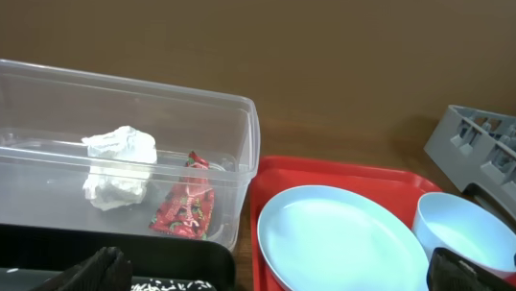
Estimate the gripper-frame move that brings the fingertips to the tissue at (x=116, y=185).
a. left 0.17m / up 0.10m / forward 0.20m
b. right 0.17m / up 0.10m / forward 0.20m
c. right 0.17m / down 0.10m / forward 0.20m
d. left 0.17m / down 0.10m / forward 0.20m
d
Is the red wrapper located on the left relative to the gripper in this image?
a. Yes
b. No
a
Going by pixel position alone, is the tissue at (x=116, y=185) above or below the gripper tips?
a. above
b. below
a
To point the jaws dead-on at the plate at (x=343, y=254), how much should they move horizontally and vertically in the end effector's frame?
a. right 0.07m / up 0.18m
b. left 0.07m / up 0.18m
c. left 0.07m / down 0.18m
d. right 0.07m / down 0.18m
d
